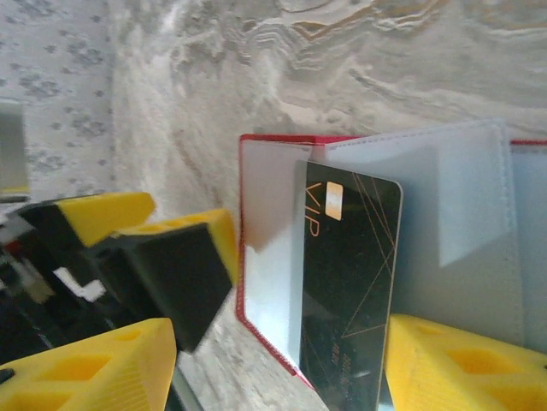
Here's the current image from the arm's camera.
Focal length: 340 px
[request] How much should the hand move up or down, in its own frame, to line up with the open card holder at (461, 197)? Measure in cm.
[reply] 3.9cm up.
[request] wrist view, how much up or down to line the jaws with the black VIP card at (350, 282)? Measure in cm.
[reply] 0.6cm up.
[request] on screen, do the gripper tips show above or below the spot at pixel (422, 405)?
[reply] Above.
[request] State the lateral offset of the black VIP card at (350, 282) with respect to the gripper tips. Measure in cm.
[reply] 2.3cm to the right.
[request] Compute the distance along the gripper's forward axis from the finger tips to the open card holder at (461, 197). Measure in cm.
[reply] ~0.6cm.
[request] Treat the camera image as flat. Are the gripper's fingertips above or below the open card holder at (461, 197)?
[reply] Below.
